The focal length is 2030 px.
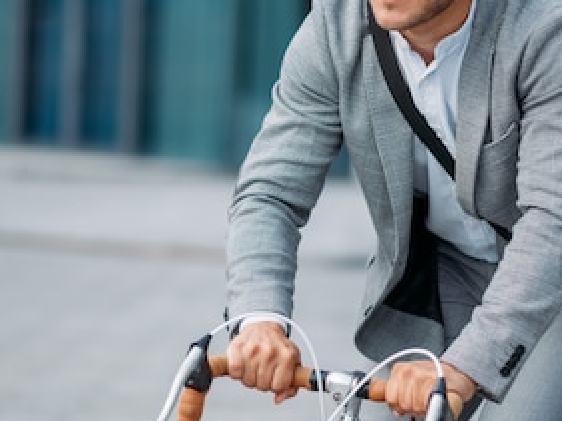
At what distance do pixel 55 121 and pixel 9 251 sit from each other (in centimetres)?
1080

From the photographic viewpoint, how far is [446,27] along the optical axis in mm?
3270

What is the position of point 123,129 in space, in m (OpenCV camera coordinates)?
(-1.89, -0.97, 24.43)

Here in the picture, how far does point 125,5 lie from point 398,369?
71.7ft

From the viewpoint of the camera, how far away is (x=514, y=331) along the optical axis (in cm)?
305

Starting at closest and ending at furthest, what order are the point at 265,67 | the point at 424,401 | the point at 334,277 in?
the point at 424,401 → the point at 334,277 → the point at 265,67

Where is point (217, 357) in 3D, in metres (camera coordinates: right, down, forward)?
(-0.09, 0.22, 3.02)

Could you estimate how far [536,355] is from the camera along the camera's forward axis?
3365mm

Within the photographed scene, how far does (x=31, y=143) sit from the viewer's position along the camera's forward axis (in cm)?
2571

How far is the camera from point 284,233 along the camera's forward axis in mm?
3279

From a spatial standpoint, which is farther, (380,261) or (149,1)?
(149,1)

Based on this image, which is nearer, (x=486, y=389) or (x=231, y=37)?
(x=486, y=389)

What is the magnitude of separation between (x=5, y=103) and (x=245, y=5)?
420 centimetres

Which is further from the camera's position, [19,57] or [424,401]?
[19,57]

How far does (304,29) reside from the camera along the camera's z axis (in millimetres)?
3407

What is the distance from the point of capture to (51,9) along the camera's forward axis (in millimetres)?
25520

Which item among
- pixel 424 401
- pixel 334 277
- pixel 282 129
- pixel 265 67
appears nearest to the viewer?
pixel 424 401

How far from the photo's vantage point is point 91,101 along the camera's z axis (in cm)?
2492

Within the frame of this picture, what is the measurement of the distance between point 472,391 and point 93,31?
72.9 ft

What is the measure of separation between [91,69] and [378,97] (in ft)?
71.4

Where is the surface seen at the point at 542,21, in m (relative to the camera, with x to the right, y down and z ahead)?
(0.42, -0.30, 3.24)

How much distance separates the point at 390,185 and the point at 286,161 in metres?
0.18

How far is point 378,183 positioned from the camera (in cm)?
337
